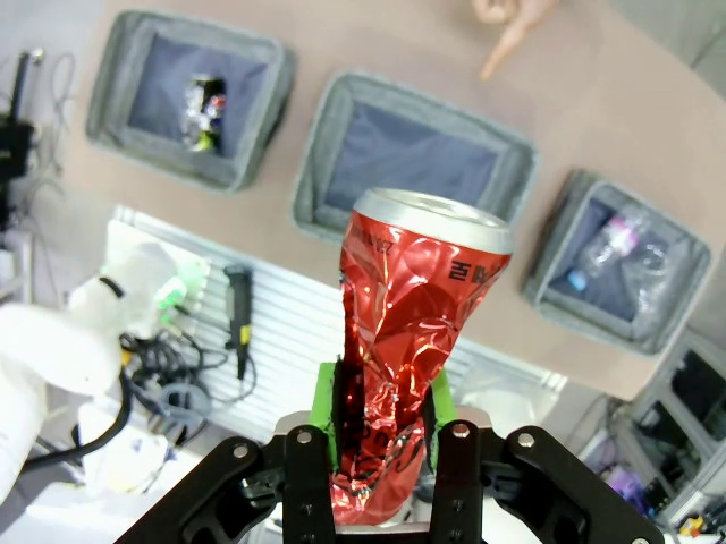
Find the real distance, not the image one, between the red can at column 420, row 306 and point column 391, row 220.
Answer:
about 23 mm
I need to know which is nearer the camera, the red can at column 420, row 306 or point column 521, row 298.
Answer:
the red can at column 420, row 306
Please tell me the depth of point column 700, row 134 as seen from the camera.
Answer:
about 507 mm
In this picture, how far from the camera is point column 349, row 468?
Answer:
about 136 mm
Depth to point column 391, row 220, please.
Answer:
about 105 mm
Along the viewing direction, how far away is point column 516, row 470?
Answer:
about 94 mm
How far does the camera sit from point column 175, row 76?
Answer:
about 547 mm
